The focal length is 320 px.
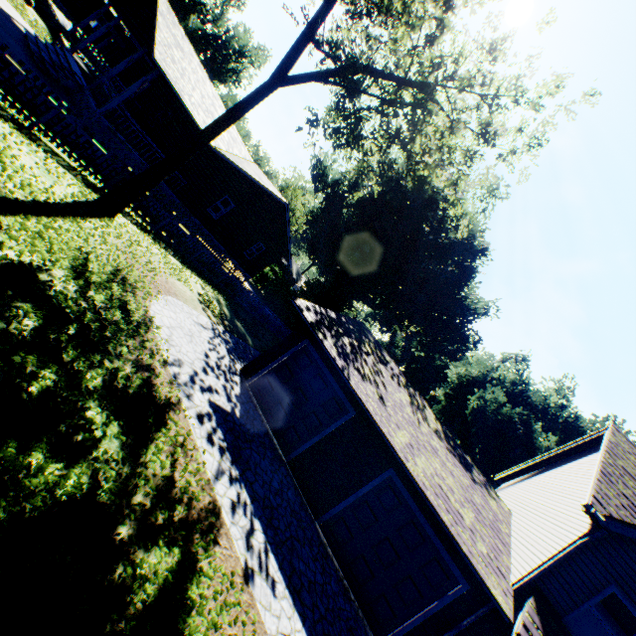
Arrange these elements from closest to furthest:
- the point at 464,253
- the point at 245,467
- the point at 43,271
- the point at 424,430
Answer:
the point at 43,271 < the point at 245,467 < the point at 424,430 < the point at 464,253

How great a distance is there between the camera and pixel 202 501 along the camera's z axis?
610 centimetres

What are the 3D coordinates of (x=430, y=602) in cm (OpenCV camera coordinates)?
(314, 792, 885)

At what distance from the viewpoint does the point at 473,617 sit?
838 centimetres

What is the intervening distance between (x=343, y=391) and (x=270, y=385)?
292 centimetres

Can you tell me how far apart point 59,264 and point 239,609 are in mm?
7313

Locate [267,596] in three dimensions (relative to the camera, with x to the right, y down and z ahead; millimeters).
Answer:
(-957, 5314, 6062)

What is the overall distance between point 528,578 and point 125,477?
401 inches

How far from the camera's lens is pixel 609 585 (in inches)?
316

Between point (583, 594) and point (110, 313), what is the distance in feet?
44.6

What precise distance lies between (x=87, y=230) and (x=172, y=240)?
247 inches

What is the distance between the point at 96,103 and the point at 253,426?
52.1ft

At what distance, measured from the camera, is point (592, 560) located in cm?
828

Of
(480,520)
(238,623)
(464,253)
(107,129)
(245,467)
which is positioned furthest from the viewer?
(464,253)

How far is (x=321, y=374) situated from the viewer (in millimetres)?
12117

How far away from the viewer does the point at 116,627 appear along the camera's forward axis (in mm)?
3564

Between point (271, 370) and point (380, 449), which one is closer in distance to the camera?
point (380, 449)

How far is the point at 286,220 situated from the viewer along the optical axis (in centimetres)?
2378

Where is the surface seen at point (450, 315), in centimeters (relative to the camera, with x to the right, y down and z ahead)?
(1714, -32, 4109)

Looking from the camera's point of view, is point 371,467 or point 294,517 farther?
point 371,467

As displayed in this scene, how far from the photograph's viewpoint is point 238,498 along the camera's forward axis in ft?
23.8

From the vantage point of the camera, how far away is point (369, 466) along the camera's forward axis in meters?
10.5

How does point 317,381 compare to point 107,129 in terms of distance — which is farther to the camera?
point 107,129
